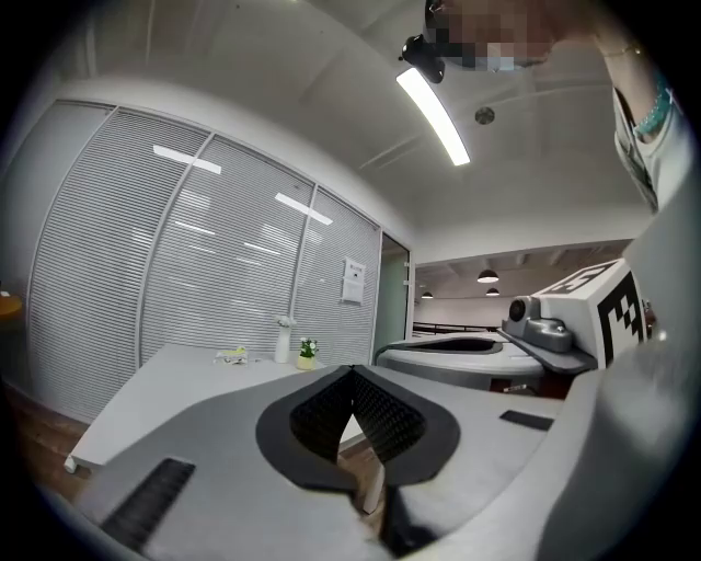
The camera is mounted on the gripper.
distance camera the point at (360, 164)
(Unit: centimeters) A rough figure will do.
Approximately 218 centimeters
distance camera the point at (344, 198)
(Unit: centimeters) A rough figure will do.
Approximately 187 centimeters
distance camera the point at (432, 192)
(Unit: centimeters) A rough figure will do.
Approximately 300 centimeters
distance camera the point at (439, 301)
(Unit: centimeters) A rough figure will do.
Approximately 503 centimeters
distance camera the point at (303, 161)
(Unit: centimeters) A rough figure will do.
Approximately 153 centimeters
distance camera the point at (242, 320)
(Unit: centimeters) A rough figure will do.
Approximately 110 centimeters
